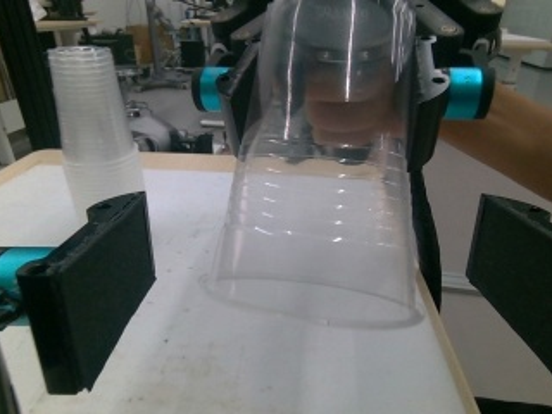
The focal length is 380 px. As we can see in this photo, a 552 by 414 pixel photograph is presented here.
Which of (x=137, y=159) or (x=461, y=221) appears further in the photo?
(x=461, y=221)

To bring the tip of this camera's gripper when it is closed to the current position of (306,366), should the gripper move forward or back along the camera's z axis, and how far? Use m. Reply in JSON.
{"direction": "forward", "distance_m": 0.146}

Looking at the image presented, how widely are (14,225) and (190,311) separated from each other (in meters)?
0.251

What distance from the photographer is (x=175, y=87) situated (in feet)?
12.802

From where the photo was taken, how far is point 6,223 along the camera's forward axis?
1.347 feet

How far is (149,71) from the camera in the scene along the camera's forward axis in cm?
399.4

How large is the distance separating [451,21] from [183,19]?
14.854 feet

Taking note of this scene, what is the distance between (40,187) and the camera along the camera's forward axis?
494 millimetres

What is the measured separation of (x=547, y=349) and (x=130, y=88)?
4043mm

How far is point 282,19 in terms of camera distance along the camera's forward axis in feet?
0.339

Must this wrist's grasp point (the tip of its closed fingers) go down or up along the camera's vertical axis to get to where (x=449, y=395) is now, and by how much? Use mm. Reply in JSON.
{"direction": "down", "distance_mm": 116}

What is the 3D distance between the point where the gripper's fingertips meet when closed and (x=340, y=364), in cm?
18.4

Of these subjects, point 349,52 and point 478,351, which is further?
point 478,351

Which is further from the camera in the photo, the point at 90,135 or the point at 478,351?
the point at 478,351

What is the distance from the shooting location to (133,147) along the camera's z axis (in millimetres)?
370

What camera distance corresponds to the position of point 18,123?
6.523 feet

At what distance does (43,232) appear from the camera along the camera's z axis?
399mm

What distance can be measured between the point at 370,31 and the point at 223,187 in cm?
43.0

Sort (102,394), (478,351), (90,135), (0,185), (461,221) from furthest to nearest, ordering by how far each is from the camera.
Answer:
(461,221), (478,351), (0,185), (90,135), (102,394)

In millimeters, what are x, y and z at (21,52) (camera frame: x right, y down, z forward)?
(-760, -461, 1110)

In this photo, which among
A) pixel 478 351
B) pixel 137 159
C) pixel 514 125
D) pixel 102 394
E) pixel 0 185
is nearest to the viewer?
pixel 102 394

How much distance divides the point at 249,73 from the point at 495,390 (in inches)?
42.74

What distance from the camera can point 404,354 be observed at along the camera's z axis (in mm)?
272

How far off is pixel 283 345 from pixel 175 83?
4.110 m

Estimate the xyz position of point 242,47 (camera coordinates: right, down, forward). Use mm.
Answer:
(-13, -64, 150)

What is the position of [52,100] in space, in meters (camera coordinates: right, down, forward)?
(-0.729, -0.346, 1.213)

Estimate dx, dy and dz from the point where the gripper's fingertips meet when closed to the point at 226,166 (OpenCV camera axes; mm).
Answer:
(-87, -71, 478)
